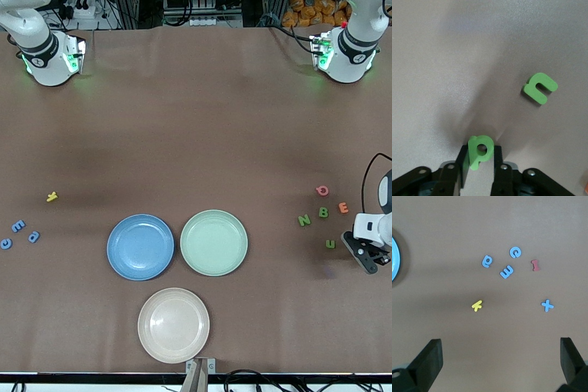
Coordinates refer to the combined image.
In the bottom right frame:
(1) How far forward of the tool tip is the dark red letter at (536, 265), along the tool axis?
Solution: 42.5 centimetres
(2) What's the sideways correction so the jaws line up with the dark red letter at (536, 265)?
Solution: 7.7 centimetres right
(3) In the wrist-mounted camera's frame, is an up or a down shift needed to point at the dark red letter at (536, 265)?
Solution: Up
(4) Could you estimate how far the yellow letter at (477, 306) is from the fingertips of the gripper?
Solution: 44.0 centimetres
